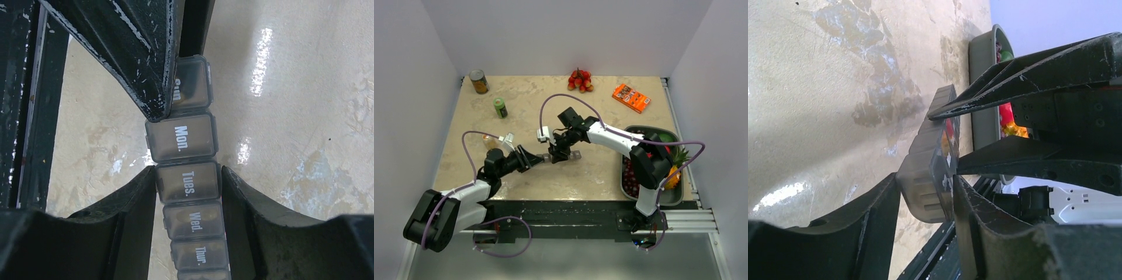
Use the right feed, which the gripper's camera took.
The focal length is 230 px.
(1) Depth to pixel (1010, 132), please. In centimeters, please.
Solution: Around 57 centimeters.
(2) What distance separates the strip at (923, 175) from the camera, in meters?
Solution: Looks like 0.12 meters.
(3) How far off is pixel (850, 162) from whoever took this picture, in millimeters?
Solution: It's roughly 203 millimeters from the lens.
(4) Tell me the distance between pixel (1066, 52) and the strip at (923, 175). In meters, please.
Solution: Roughly 0.10 meters.
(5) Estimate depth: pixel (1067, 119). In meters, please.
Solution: Estimated at 0.16 meters.
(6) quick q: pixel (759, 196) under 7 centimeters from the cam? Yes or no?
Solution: No
